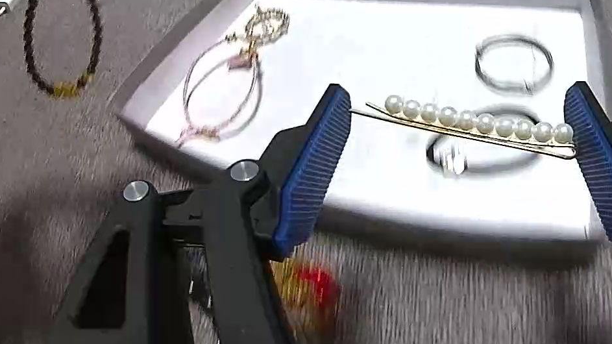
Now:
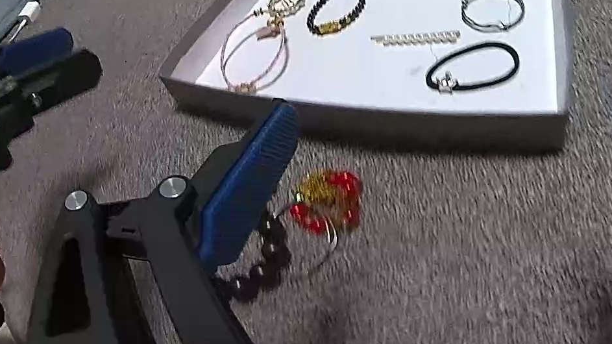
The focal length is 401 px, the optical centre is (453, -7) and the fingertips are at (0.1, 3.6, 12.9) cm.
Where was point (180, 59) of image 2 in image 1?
[138, 87]
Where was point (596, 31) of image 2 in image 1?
out of view
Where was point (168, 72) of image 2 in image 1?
[121, 103]
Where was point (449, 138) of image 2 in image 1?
[452, 241]
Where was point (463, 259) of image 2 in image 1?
out of view
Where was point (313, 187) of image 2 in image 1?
[280, 280]
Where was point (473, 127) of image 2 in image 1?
[483, 231]
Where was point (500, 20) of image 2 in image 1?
[523, 78]
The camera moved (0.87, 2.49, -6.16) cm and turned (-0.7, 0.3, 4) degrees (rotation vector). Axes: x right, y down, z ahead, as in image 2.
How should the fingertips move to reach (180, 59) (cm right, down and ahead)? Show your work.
In image 1: (138, 87)
Lens distortion: too large to triangulate
Depth by eye ≈ 26.8 cm
Right of the camera ≈ -22.3 cm
Down from the camera ≈ 5.4 cm
Offset = (right, down, depth) - fingertips = (-22.3, 5.4, 26.8) - (0.1, 3.6, 12.9) = (-22.4, 1.8, 13.9) cm
Between the fingers? no
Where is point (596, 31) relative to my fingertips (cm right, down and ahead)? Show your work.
In image 1: out of view, so can't triangulate
Depth by eye ≈ 27.9 cm
Right of the camera ≈ 10.5 cm
Down from the camera ≈ 2.8 cm
Offset = (right, down, depth) - fingertips = (10.5, 2.8, 27.9) - (0.1, 3.6, 12.9) = (10.4, -0.8, 15.0) cm
Between the fingers? no
